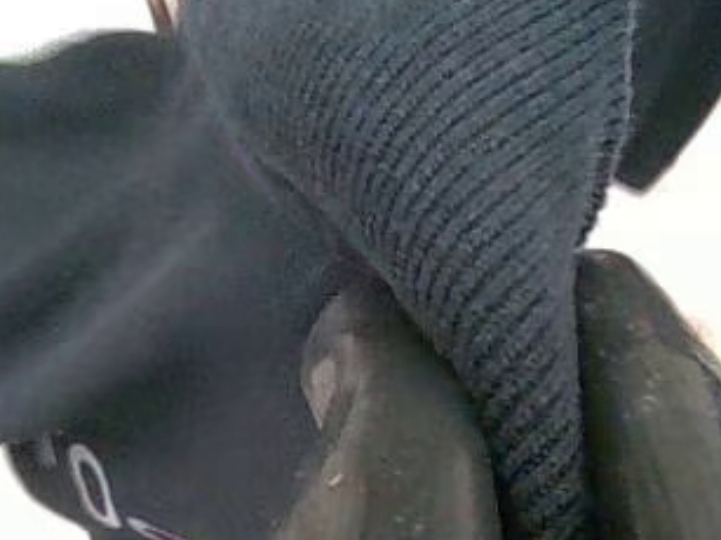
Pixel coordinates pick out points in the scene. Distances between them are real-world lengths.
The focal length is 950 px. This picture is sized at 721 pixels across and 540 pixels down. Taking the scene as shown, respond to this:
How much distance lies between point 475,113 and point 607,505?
2.9cm

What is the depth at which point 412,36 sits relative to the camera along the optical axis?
0.241 feet

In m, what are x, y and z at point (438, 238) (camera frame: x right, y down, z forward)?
(0.005, -0.002, 0.068)

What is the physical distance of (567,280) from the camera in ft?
0.225

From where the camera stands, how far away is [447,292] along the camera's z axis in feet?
0.219

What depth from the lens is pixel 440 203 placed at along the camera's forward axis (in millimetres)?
68

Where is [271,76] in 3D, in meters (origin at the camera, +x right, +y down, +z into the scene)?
(-0.007, -0.016, 0.082)

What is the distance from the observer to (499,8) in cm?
7.3

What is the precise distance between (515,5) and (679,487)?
0.122 ft

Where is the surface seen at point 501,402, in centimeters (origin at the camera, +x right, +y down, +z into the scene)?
(1.0, 0.9, 6.4)

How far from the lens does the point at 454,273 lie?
0.067 m

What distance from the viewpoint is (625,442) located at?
61 mm

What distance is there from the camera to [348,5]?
0.079 m

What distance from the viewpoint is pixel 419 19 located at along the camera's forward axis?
74mm
